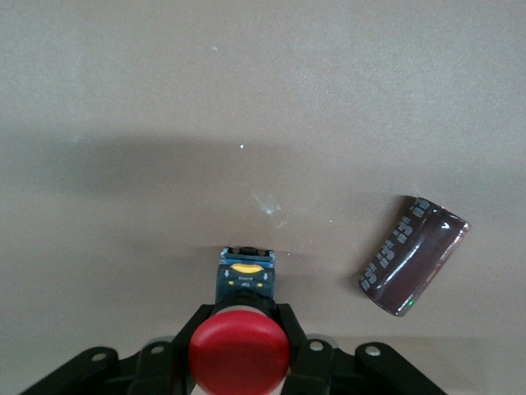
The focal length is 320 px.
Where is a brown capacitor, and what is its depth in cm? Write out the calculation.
Position in the image: (412, 256)
Edges: (376, 303), (446, 209)
Size in pixels = sqrt((446 - 376)^2 + (303 - 209)^2) = 117 px
True size ≈ 6.1 cm
Depth = focal length * true size / size in pixels = 320 * 6.1 / 117 = 16.7 cm
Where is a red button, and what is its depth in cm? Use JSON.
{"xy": [239, 353], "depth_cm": 11.7}
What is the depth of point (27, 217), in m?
0.178
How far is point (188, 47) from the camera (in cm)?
16.0
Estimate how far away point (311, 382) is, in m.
0.089
